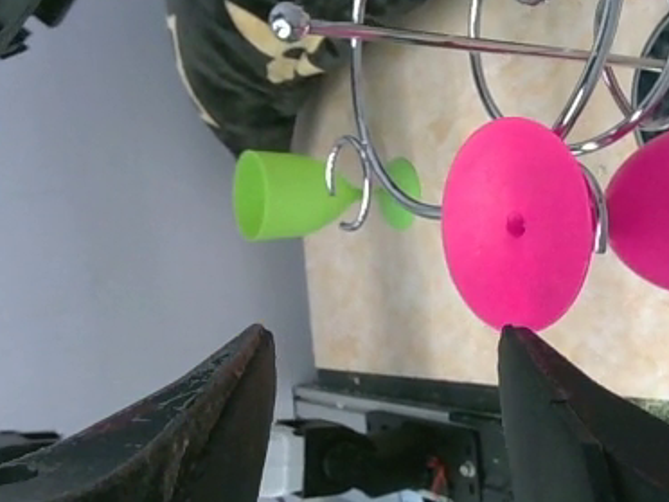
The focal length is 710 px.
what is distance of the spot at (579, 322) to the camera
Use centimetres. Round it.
53 cm
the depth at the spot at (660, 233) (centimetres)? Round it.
26 cm
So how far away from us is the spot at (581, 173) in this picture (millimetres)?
211 mm
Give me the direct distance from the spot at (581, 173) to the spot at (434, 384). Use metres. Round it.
0.52 m
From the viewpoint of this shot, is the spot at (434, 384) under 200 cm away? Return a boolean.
true
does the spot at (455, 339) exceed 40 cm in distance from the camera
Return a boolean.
true
